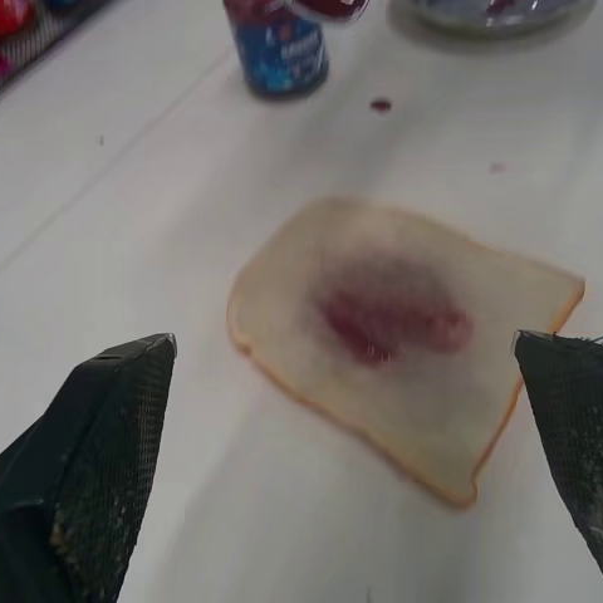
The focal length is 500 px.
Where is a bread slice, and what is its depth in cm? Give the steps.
Pixel: (382, 317)
Edge pixels: (256, 253), (518, 392)
Apparent span = sqrt((518 - 256)**2 + (392 - 253)**2) = 297 px
Real span ~ 13.0 cm
Depth = focal length * real span / apparent span = 500 * 13.0 / 297 = 21.9 cm
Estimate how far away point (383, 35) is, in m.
0.35
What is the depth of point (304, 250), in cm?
23.7
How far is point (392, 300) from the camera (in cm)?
21.3
